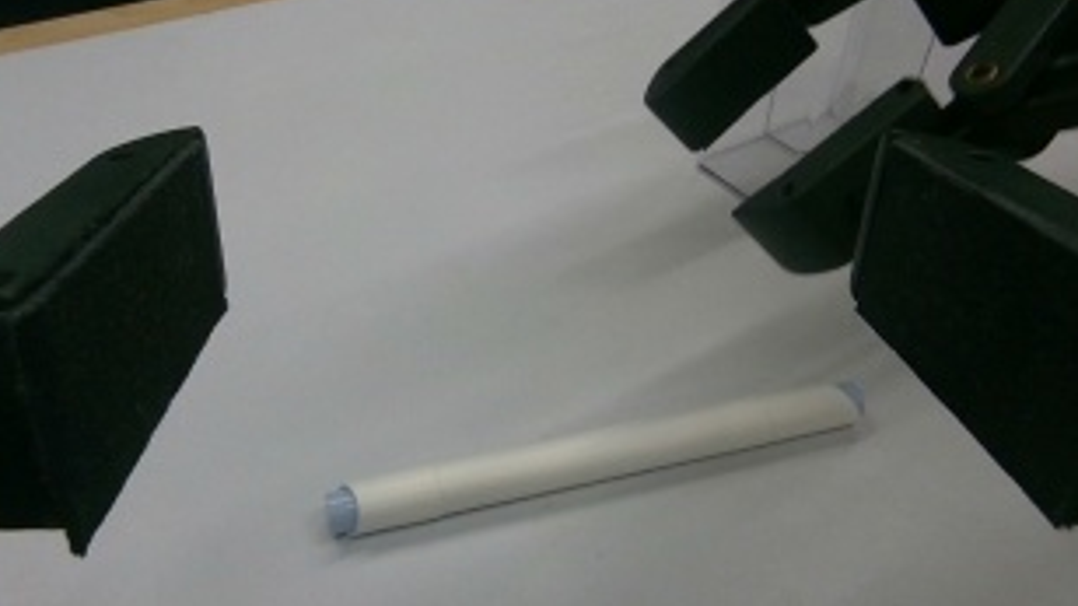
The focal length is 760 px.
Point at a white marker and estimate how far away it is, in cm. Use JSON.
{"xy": [418, 495], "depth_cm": 19.3}
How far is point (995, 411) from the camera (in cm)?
6.9
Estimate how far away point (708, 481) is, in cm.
20.4
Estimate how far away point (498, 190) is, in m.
0.317
